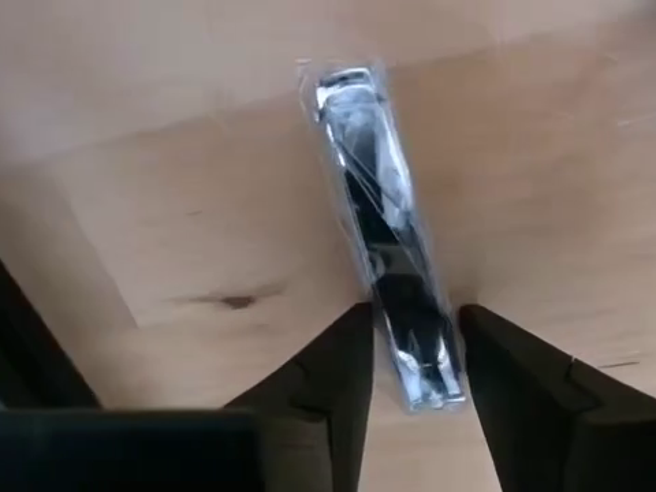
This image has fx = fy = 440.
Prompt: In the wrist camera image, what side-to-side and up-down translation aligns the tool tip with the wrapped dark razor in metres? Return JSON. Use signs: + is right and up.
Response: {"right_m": -0.009, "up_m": 0.020}

